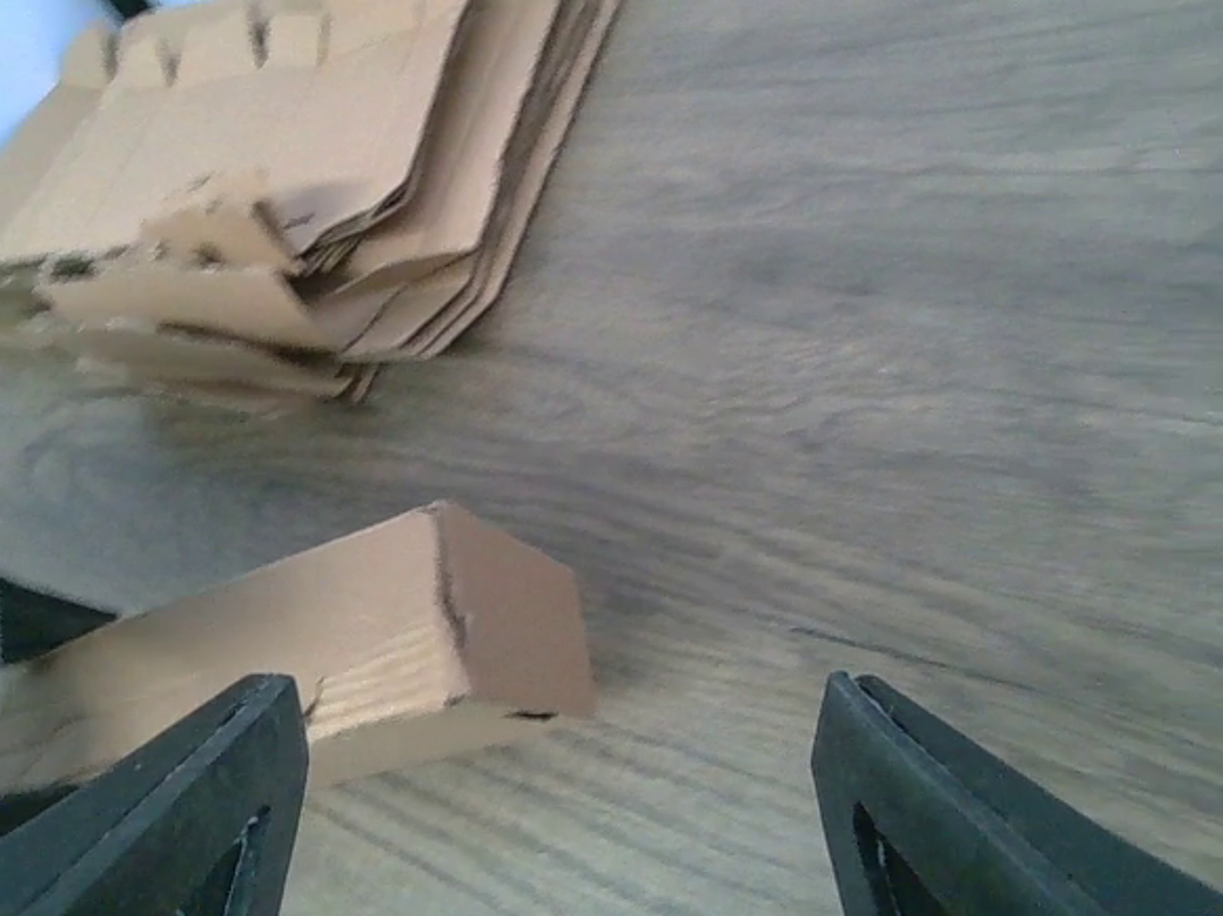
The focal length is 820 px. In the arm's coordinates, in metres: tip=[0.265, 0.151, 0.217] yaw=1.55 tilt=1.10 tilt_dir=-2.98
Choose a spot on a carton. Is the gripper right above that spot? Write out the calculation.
Carton: pixel (427, 633)
Where the gripper would land: (779, 907)
Offset right in the picture ≈ -0.058 m
Offset up in the picture ≈ 0.047 m
Picture right, in the arm's axes = (cos(yaw), sin(yaw)) = (cos(1.55), sin(1.55)) = (0.021, 1.000)
Picture up, in the arm's axes = (-sin(yaw), cos(yaw)) = (-1.000, 0.021)
Move = offset right * picture right + offset up * picture up = -0.058 * (0.021, 1.000) + 0.047 * (-1.000, 0.021) = (-0.048, -0.057) m
Goal = tip + move = (0.265, 0.151) + (-0.048, -0.057) = (0.217, 0.094) m
Distance to move = sqrt((-0.048)^2 + (-0.057)^2) = 0.075 m
Lined up (within 0.02 m)? 0.075 >= 0.02, so no
